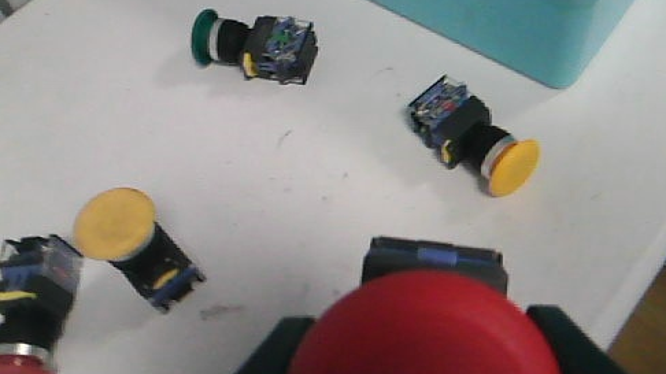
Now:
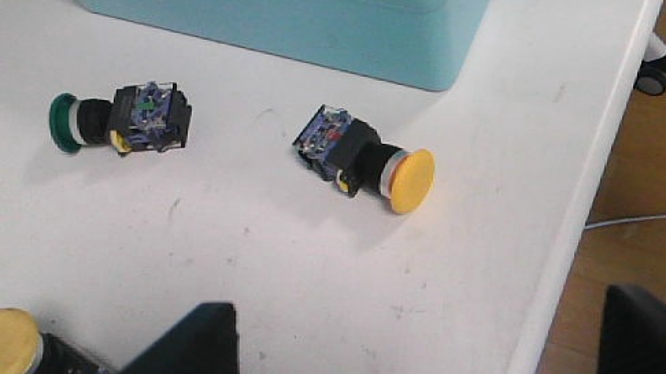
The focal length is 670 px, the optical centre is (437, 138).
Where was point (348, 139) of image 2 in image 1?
[462, 113]
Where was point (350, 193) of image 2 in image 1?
[449, 165]
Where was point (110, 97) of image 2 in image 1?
[249, 23]
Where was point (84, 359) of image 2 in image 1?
[181, 252]
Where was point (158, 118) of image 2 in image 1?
[289, 52]
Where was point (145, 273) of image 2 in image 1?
[246, 189]
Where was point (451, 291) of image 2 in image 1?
[528, 282]
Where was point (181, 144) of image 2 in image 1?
[302, 81]
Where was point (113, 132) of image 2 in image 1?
[246, 54]
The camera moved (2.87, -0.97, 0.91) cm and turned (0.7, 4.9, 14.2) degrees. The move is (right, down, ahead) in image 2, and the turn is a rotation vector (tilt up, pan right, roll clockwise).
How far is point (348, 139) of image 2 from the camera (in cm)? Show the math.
In image 1: (462, 113)
Lens distortion: small
With the camera's turn undone = (462, 113) rotated by (-0.7, -4.9, -14.2) degrees = (399, 123)
Shift in x = 399 − 348 = 51 px
Pixels from centre = 399 − 437 = -38 px
Depth = (focal length × move right − pixels from centre × move ahead) / shift = (670 × 2.87 − (-38) × 0.91) / 51 = (1922.9 − (-34.58)) / 51 = 1957.48 / 51 = 38.4 cm
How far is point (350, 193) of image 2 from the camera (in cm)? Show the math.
In image 1: (449, 165)
Lens distortion: small
With the camera's turn undone = (449, 165) rotated by (-0.7, -4.9, -14.2) degrees = (400, 176)
Shift in x = 400 − 350 = 50 px
Pixels from centre = 400 − 437 = -37 px
Depth = (focal length × move right − pixels from centre × move ahead) / shift = (670 × 2.87 − (-37) × 0.91) / 50 = (1922.9 − (-33.67)) / 50 = 1956.57 / 50 = 39.1 cm
